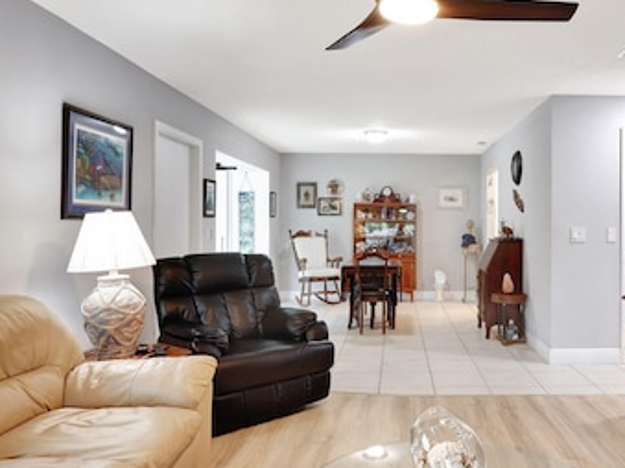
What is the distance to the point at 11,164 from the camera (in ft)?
9.61

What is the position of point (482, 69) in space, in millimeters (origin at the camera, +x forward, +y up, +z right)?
(3640, 1178, 1215)

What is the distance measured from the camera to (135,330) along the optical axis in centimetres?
303

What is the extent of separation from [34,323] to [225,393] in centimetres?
117

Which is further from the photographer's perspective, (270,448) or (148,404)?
(270,448)

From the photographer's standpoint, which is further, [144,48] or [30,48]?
[144,48]

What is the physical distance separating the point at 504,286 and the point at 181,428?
3.98 metres

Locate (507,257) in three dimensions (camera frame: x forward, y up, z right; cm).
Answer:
(548, -25, 211)

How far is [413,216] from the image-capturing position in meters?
8.43

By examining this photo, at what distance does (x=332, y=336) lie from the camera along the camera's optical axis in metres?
5.85

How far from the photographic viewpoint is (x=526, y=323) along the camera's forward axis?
5.24 m

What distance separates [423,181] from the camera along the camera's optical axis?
27.8 ft

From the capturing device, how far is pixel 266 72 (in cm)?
408

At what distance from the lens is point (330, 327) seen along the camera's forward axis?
6.36 metres

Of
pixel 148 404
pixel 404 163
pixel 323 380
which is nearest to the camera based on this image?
pixel 148 404

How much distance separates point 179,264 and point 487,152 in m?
5.33

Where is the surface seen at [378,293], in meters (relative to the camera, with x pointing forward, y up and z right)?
(5.90, -0.66, 0.77)

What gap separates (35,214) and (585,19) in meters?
3.10

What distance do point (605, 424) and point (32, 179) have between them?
11.6 feet

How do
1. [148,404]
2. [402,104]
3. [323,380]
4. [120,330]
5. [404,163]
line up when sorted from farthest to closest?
[404,163] > [402,104] > [323,380] > [120,330] > [148,404]

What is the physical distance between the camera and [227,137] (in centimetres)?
613

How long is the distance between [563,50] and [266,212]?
541cm

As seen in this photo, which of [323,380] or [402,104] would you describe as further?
[402,104]
